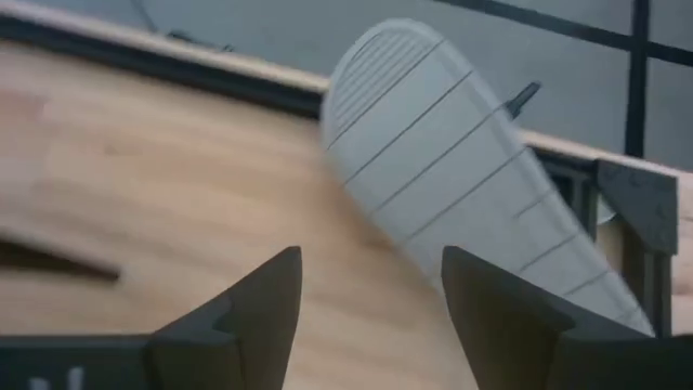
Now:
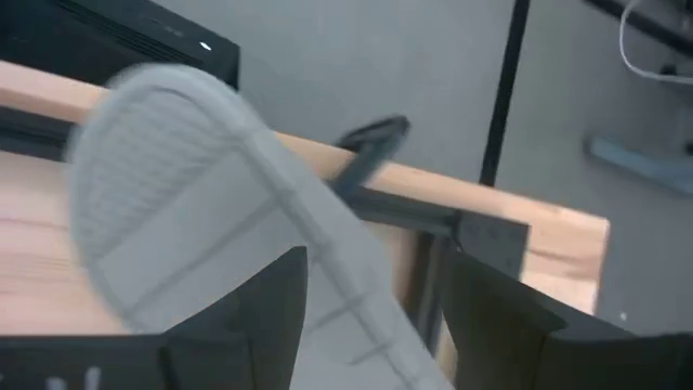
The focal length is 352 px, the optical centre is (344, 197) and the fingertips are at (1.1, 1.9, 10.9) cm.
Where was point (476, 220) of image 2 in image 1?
[614, 169]
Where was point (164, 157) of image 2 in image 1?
[388, 66]
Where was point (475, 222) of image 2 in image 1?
[613, 169]
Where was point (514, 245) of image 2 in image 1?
[662, 194]
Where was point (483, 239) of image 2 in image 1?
[624, 187]
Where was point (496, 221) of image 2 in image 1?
[636, 171]
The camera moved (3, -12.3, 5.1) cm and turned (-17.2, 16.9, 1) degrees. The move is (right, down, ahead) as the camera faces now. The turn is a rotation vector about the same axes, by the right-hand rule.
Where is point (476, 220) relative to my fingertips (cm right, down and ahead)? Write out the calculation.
In image 1: (614, 169)
Lens distortion: small
Corrected for the turn = (614, 169) rotated by (17.2, -16.9, -1) degrees = (486, 66)
Shift in y = 66 - 220 = -154 px
Pixels from centre = 66 - 197 = -131 px
Depth = (focal length × move down - pixels from centre × move ahead) / shift = (352 × (-12.3) - (-131) × 5.1) / (-154) = (-4329.6 - (-668.1)) / (-154) = -3661.5 / (-154) = 23.8 cm
Right of the camera = (x - centre x) × depth / focal length = (476 - 344) × 23.8 / 352 = 8.9 cm
Down from the camera = (y - centre y) × depth / focal length = (220 - 197) × 23.8 / 352 = 1.6 cm
From the fingertips = (right, down, depth) - fingertips = (8.9, 1.6, 23.8) - (1.1, 1.9, 10.9) = (7.8, -0.3, 12.9) cm
Would the fingertips close on that exact spot? no
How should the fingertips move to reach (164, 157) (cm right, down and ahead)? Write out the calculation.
In image 1: (388, 66)
Lens distortion: small
Corrected for the turn = (388, 66) rotated by (17.2, -16.9, -1) degrees = (277, -77)
Shift in y = -77 - 157 = -234 px
Pixels from centre = -77 - 197 = -274 px
Depth = (focal length × move down - pixels from centre × move ahead) / shift = (352 × (-12.3) - (-274) × 5.1) / (-234) = (-4329.6 - (-1397.4)) / (-234) = -2932.2 / (-234) = 12.5 cm
Right of the camera = (x - centre x) × depth / focal length = (164 - 344) × 12.5 / 352 = -6.4 cm
Down from the camera = (y - centre y) × depth / focal length = (157 - 197) × 12.5 / 352 = -1.4 cm
From the fingertips = (right, down, depth) - fingertips = (-6.4, -1.4, 12.5) - (1.1, 1.9, 10.9) = (-7.5, -3.3, 1.6) cm
Would the fingertips close on that exact spot? no
